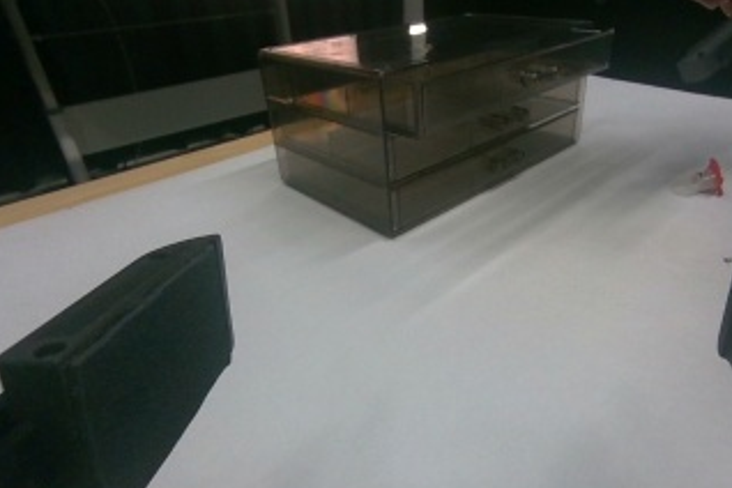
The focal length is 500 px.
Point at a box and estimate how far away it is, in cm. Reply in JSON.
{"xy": [436, 111], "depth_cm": 31.4}
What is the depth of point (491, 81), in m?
0.340
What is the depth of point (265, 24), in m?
1.959
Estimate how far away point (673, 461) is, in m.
0.184
